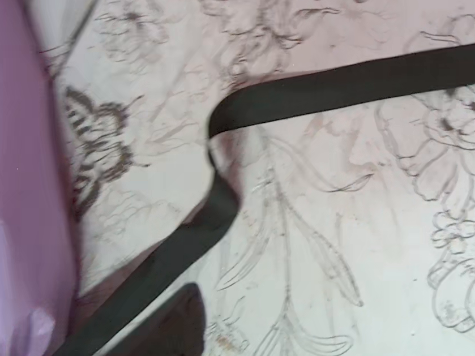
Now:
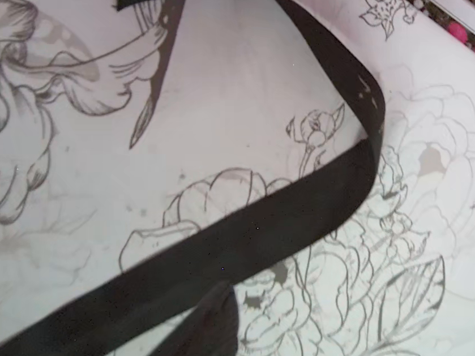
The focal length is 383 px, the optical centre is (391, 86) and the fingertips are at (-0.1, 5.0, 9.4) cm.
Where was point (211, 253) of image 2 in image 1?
[453, 60]
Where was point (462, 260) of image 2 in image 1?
out of view
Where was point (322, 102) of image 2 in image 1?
out of view
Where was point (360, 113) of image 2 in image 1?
out of view
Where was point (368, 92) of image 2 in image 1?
out of view
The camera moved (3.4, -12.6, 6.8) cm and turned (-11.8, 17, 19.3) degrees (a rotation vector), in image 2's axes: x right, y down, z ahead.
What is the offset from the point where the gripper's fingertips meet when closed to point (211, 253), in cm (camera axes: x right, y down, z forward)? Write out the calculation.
Match in image 1: (453, 60)
Lens distortion: small
Without the rotation = (453, 60) rotated by (11.8, -17, -19.3) degrees = (314, -21)
Parallax in y = -21 - 253 = -274 px
Pixels from centre = -21 - 86 = -107 px
Depth = (focal length * move down - pixels from centre * move ahead) / parallax = (383 * (-12.6) - (-107) * 6.8) / (-274) = (-4825.8 - (-727.6)) / (-274) = -4098.2 / (-274) = 15.0 cm
Right of the camera: about -7.0 cm
Down from the camera: about 6.2 cm
From the fingertips = (right, down, depth) - fingertips = (-7.0, 6.2, 15.0) - (-0.1, 5.0, 9.4) = (-6.9, 1.2, 5.6) cm
Would the fingertips close on that exact spot? no
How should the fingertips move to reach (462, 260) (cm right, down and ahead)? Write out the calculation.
Match in image 1: out of view, so can't triangulate
Depth by eye: about 17.1 cm
Right of the camera: about 3.2 cm
Down from the camera: about 7.3 cm
From the fingertips = (right, down, depth) - fingertips = (3.2, 7.3, 17.1) - (-0.1, 5.0, 9.4) = (3.3, 2.3, 7.7) cm
Would the fingertips close on that exact spot? no
